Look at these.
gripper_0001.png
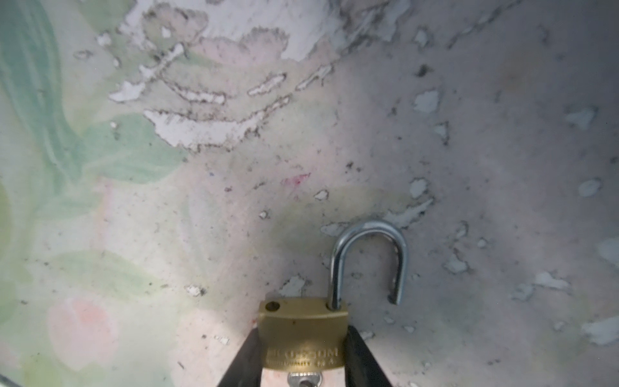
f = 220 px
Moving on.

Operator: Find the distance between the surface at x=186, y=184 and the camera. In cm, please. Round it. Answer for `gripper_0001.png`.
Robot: Roughly 8 centimetres.
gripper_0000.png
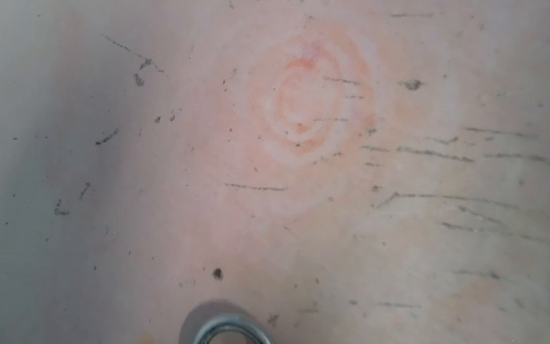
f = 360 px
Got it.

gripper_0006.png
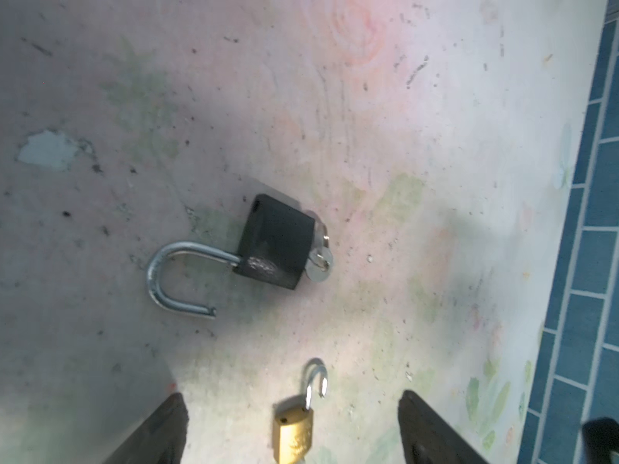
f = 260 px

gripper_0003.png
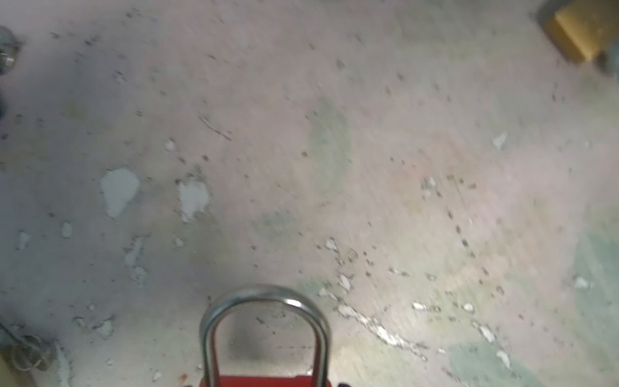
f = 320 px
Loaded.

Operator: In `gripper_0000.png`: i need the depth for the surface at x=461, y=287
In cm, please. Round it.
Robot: I'd estimate 10 centimetres.
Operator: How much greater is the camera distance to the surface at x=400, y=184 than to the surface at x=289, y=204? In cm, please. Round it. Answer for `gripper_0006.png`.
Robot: Something like 5 centimetres.
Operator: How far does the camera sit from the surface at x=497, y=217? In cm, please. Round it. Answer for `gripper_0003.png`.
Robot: That's 14 centimetres.
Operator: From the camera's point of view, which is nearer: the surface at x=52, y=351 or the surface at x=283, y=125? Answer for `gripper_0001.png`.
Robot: The surface at x=283, y=125 is the nearer one.
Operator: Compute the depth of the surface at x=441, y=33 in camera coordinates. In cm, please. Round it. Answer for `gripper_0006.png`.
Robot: Approximately 19 centimetres.
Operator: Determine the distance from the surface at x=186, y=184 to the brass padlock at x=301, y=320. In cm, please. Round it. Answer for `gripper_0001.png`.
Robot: Somewhere around 6 centimetres.
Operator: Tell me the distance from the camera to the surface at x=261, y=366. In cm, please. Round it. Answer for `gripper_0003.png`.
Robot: Depth: 14 centimetres.
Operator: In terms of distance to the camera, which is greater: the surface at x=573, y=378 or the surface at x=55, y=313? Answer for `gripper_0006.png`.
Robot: I'd go with the surface at x=573, y=378.
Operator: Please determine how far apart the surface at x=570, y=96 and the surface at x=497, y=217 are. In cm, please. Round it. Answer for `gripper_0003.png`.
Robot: I'd say 5 centimetres.
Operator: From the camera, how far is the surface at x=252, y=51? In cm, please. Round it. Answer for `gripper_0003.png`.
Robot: About 14 centimetres from the camera.
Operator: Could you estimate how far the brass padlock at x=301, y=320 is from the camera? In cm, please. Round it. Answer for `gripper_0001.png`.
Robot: It's about 8 centimetres away.
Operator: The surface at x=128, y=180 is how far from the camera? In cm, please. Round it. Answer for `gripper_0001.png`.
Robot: It's 8 centimetres away.
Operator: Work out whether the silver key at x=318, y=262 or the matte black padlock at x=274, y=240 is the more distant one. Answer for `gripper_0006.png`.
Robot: The silver key is further away.
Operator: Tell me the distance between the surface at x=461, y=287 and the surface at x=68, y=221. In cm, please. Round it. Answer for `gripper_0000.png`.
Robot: Somewhere around 12 centimetres.
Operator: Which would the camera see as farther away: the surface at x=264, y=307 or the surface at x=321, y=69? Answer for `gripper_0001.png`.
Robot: It's the surface at x=264, y=307.
